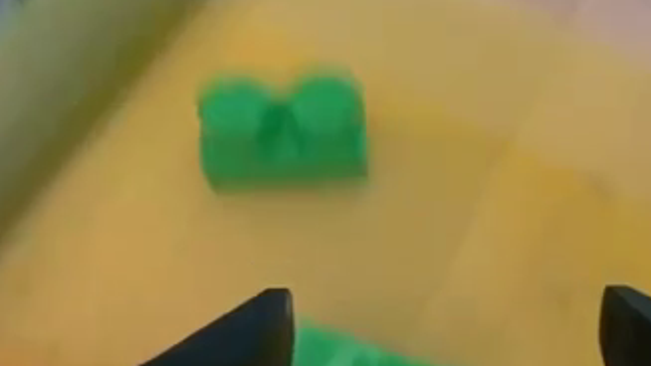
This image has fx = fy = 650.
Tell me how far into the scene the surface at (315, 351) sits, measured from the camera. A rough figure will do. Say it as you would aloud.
Twenty centimetres.

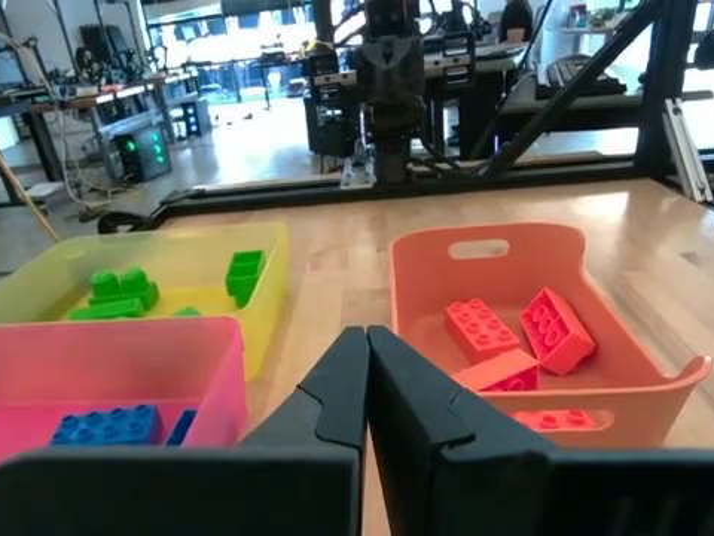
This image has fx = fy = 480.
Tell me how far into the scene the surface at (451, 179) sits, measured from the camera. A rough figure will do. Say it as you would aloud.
Seventy-three centimetres.

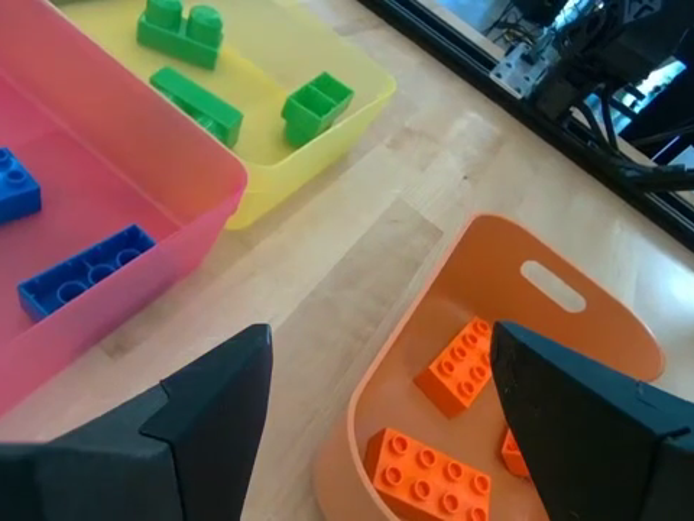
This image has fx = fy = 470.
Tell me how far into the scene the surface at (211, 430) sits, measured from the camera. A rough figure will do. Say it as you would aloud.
Seven centimetres.

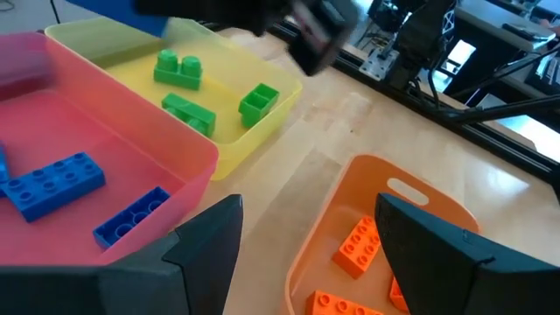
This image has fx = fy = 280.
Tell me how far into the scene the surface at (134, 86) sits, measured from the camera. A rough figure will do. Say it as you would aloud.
Thirty-eight centimetres.

